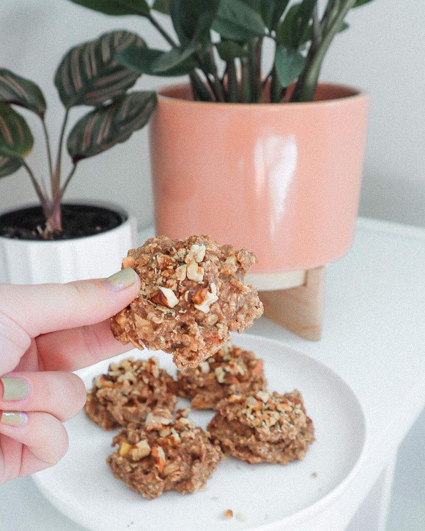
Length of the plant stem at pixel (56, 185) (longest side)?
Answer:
111 mm
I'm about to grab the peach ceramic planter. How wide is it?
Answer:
184 mm
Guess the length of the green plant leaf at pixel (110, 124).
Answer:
93 mm
